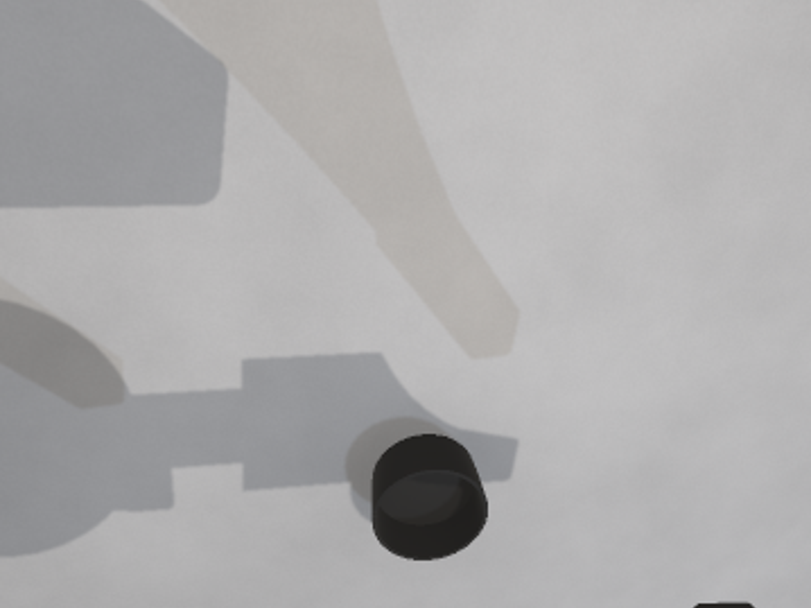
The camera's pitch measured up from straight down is 21°.
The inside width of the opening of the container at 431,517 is 30mm.
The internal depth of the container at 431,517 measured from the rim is 13mm.
